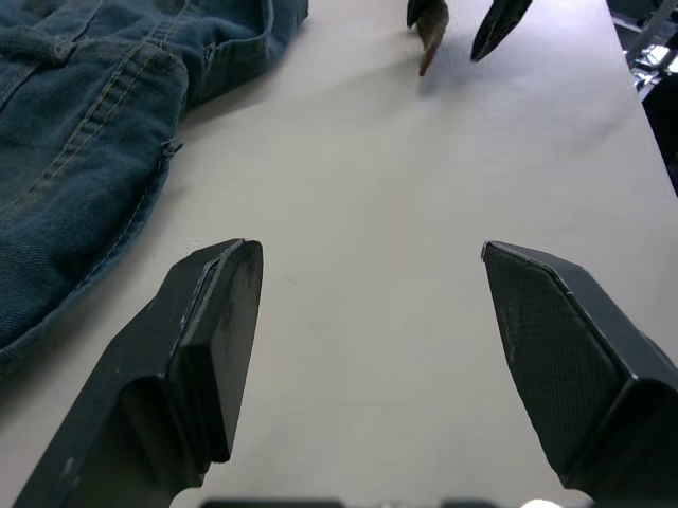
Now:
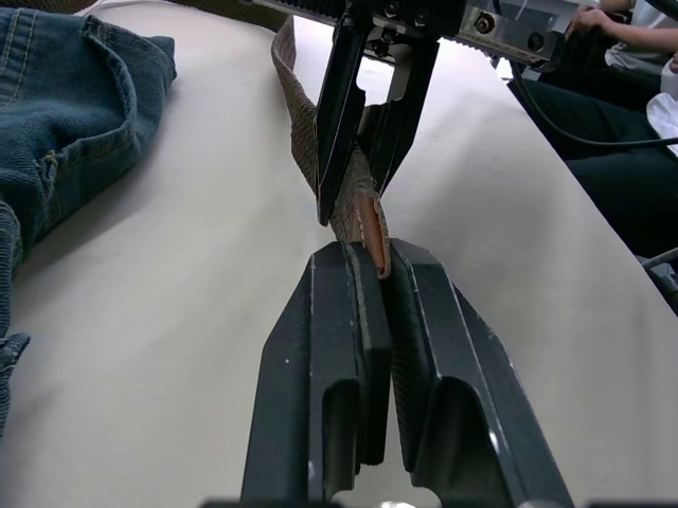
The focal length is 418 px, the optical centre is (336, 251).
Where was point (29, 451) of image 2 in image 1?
[169, 211]
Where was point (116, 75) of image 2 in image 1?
[262, 4]
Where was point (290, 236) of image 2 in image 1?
[366, 137]
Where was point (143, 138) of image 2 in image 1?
[273, 53]
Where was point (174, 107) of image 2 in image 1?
[302, 40]
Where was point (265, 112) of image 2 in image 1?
[373, 51]
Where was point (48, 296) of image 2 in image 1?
[193, 138]
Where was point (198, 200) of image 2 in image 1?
[304, 102]
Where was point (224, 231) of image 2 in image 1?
[317, 124]
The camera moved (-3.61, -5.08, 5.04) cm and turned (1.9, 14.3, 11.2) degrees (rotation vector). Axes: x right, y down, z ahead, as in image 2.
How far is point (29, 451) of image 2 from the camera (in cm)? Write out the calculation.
In image 1: (169, 211)
Lens distortion: small
With the camera's turn undone = (169, 211) rotated by (-1.9, -14.3, -11.2) degrees = (28, 269)
Disparity in y = 269 - 451 = -182 px
Pixels from centre = 269 - 251 = 18 px
Depth = (focal length * move down - pixels from centre * move ahead) / disparity = (418 * (-5.08) - 18 * 5.04) / (-182) = (-2123.44 - 90.72) / (-182) = -2214.16 / (-182) = 12.2 cm
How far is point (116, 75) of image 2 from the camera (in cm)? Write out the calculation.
In image 1: (262, 4)
Lens distortion: small
With the camera's turn undone = (262, 4) rotated by (-1.9, -14.3, -11.2) degrees = (99, 31)
Disparity in y = 31 - 75 = -44 px
Pixels from centre = 31 - 251 = -220 px
Depth = (focal length * move down - pixels from centre * move ahead) / disparity = (418 * (-5.08) - (-220) * 5.04) / (-44) = (-2123.44 - (-1108.8)) / (-44) = -1014.64 / (-44) = 23.1 cm
